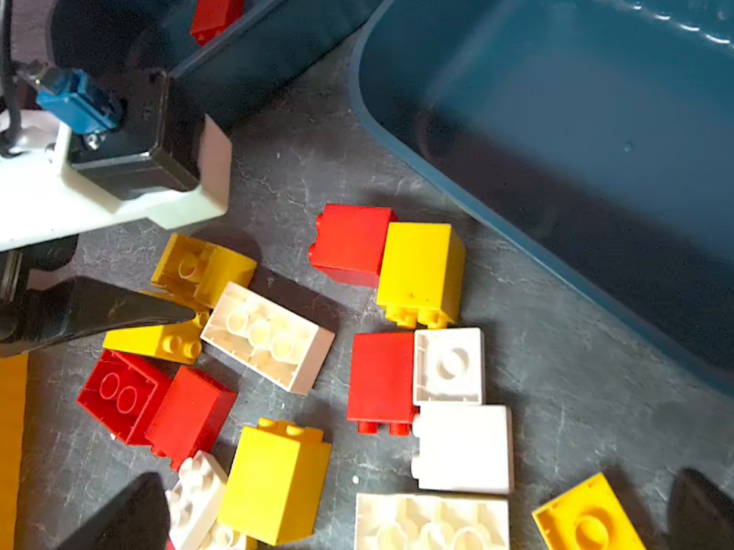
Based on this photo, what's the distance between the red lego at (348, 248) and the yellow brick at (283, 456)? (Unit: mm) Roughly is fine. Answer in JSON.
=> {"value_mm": 92}
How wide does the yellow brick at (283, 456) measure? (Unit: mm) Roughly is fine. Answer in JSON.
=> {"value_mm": 42}
